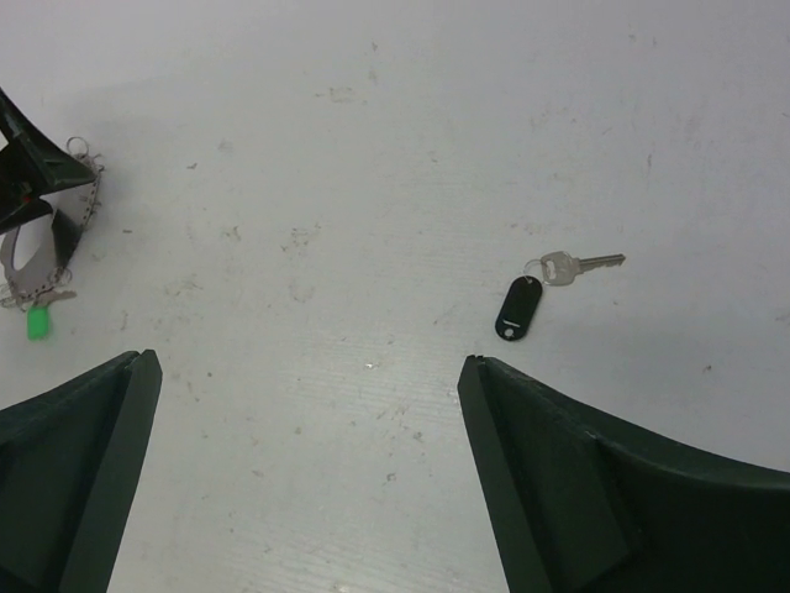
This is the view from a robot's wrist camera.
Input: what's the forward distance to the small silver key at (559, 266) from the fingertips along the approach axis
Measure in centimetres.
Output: Roughly 17 cm.
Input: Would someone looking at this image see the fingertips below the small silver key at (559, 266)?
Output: Yes.
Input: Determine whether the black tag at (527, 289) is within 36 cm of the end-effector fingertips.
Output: Yes.
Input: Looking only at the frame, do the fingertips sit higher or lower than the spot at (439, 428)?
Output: Higher.
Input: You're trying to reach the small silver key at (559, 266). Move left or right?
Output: Right.
